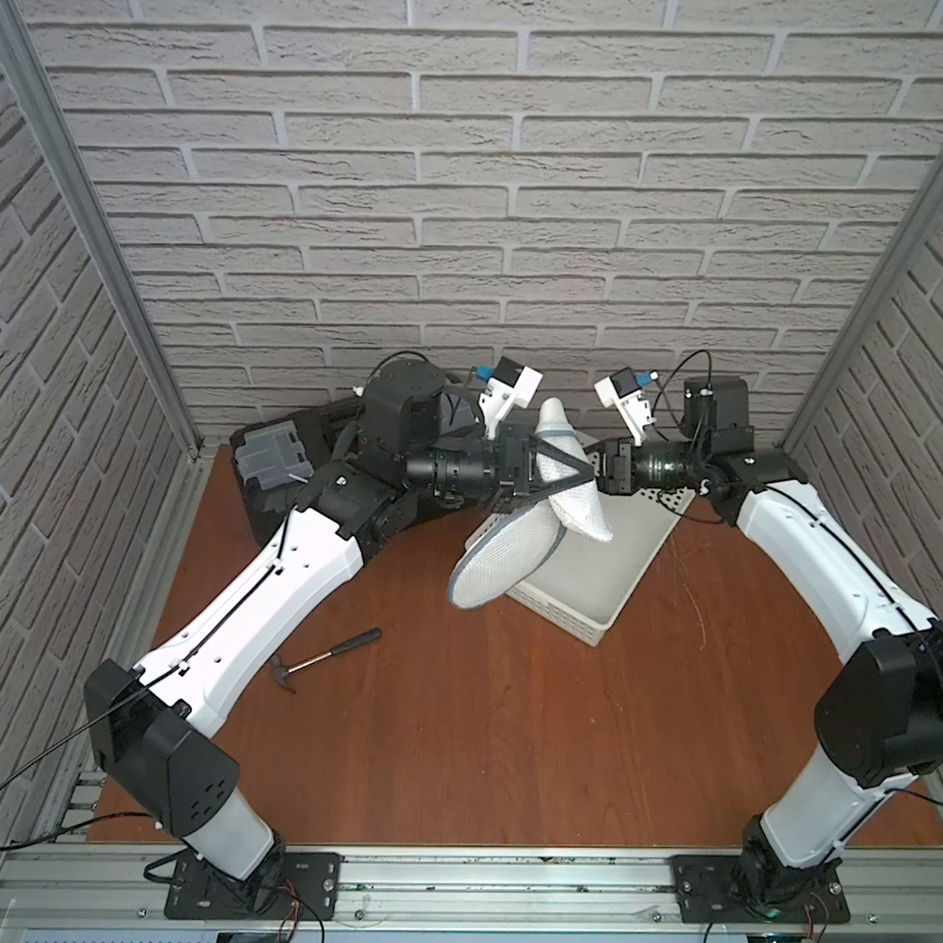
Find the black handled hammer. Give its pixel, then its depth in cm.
(280, 666), 92.7 cm
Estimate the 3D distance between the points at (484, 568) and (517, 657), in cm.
34.8
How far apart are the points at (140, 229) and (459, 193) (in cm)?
48.1
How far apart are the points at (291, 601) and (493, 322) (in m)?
0.726
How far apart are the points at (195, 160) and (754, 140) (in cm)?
75.7
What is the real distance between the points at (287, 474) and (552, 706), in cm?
51.9
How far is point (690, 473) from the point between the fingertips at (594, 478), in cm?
12.9
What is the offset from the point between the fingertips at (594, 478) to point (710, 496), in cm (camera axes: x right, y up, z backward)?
12.5, -1.7, -2.9
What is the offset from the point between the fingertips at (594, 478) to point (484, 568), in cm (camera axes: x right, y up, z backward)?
-10.5, -9.1, -4.2
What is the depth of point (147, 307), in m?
1.032
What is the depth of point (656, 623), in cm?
99.1
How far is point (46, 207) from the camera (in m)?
0.837
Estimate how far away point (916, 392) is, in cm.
92.7
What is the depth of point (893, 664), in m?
0.455
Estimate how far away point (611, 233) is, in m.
0.941
